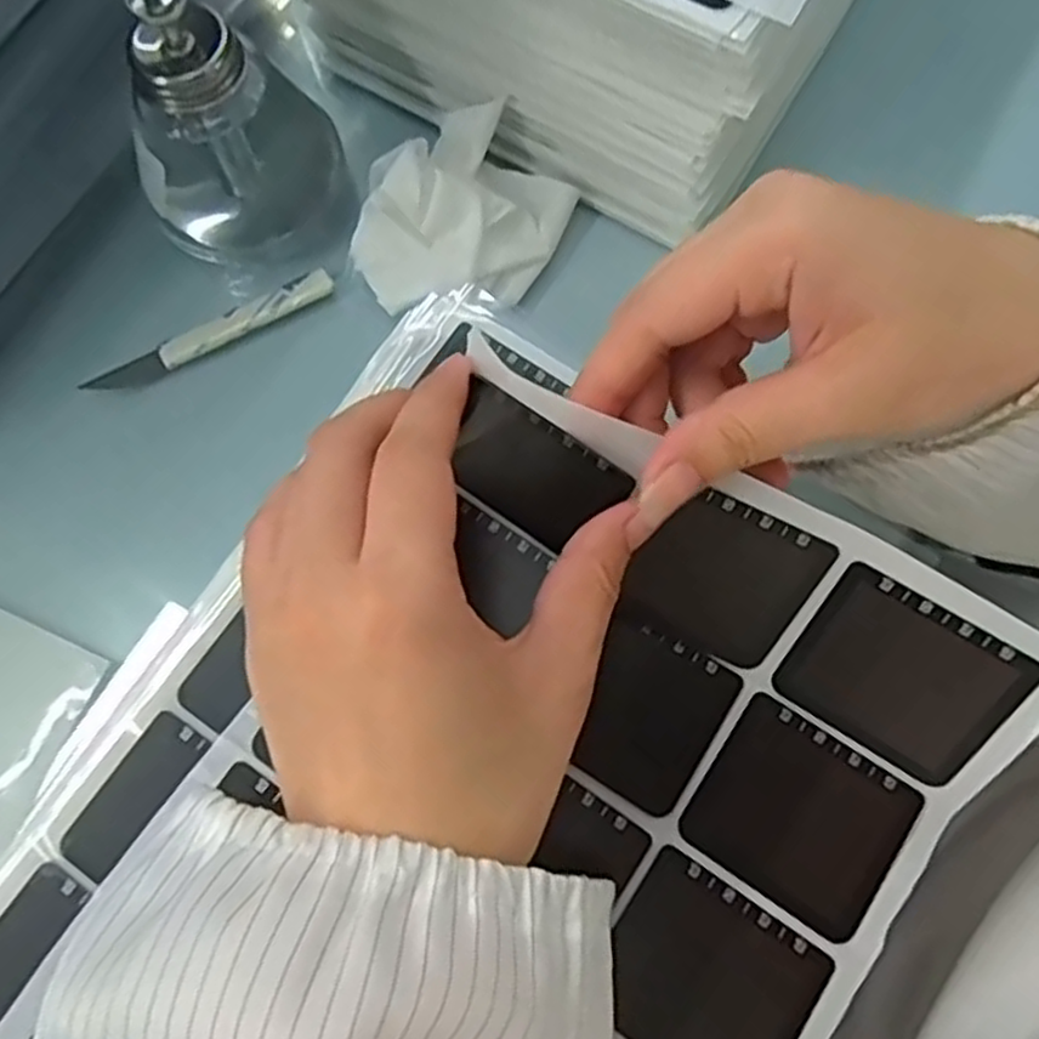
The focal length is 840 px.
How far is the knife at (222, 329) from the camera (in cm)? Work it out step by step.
Opposite edges: (103, 389), (332, 278)
Physical span across the line of sight ≈ 10.5 cm
Span in the image = √((332 − 103)² + (389 − 278)²) = 254 px
Depth = focal length × physical span ÷ span in the image = 840 × 10.5 ÷ 254 = 34.7 cm
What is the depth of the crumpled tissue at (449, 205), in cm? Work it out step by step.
Opposite edges: (384, 310), (569, 184)
Physical span across the line of sight ≈ 9.0 cm
Span in the image = √((569 − 384)² + (310 − 184)²) = 224 px
Depth = focal length × physical span ÷ span in the image = 840 × 9.0 ÷ 224 = 33.8 cm
